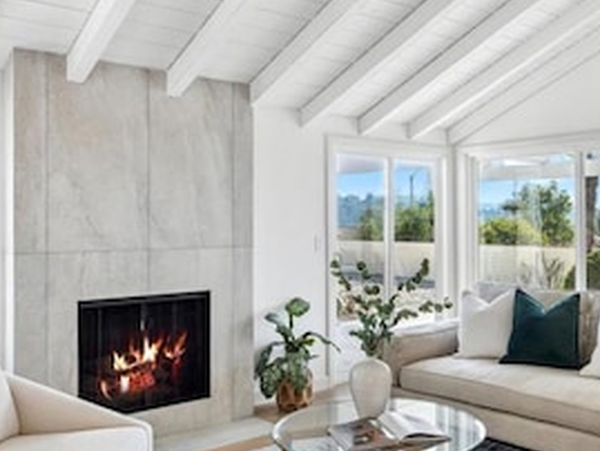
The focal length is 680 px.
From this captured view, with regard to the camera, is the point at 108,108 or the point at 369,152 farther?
the point at 369,152

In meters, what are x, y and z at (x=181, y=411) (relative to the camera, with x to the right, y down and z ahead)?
(-0.72, 1.16, 4.36)

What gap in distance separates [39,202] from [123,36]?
1.03m

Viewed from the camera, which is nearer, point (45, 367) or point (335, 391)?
point (45, 367)

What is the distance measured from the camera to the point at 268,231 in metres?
4.95

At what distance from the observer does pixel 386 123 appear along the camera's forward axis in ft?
18.1

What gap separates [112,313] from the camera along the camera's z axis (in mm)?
4209

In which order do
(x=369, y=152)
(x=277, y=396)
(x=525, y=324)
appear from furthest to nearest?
(x=369, y=152) > (x=277, y=396) > (x=525, y=324)

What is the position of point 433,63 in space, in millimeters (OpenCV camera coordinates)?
(943, -1126, 4666)

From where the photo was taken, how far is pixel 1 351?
159 inches

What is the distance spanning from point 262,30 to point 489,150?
2509 mm

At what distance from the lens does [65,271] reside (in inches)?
157

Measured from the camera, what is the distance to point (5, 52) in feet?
12.7

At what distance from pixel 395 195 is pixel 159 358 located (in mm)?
2428

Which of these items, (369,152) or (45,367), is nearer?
(45,367)

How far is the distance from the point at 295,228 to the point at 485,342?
1.72 metres

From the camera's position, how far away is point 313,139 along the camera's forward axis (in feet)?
17.0

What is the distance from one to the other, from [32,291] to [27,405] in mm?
974

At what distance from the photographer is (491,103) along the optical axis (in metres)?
5.57

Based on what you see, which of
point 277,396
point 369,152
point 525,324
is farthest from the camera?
point 369,152

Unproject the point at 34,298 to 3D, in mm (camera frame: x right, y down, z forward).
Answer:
(-1431, 396, 3890)

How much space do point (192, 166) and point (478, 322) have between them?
6.71 feet

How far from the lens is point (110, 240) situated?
163 inches
